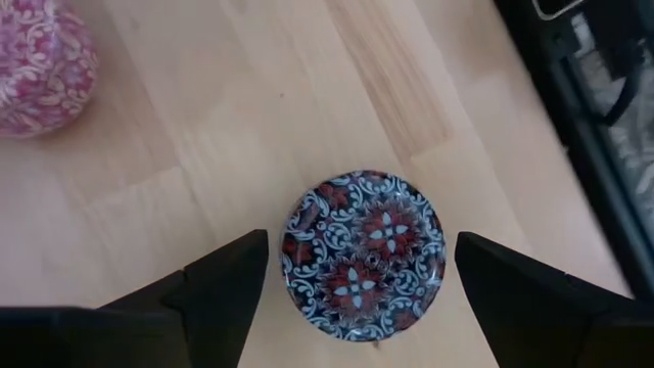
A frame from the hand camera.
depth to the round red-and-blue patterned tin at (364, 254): 0.116 metres
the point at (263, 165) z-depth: 0.154 metres
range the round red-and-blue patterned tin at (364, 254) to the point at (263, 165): 0.067 metres
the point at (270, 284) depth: 0.151 metres
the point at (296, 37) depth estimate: 0.162 metres
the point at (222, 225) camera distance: 0.149 metres
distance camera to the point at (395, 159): 0.167 metres
